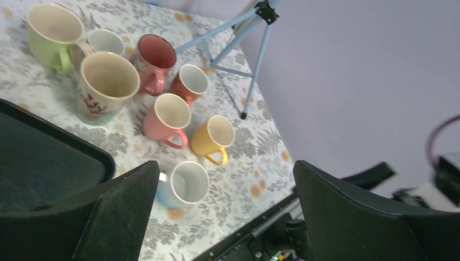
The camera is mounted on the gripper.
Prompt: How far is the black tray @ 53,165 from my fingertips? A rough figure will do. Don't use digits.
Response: forty-one centimetres

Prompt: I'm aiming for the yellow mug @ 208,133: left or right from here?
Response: left

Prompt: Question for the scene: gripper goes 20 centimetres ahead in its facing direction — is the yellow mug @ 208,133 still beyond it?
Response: yes

